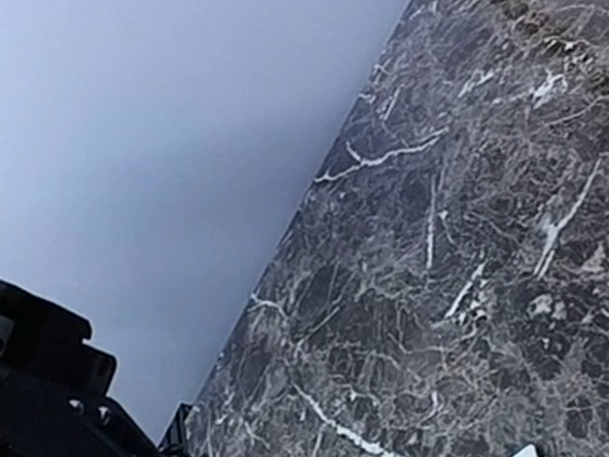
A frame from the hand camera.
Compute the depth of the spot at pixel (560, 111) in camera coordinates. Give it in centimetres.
35.3
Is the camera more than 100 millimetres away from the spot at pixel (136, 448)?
yes
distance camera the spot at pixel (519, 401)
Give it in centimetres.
27.1
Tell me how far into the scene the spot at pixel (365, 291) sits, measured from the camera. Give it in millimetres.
482
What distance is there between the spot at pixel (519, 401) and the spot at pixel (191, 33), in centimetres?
62.4
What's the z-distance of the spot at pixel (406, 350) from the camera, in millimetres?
382
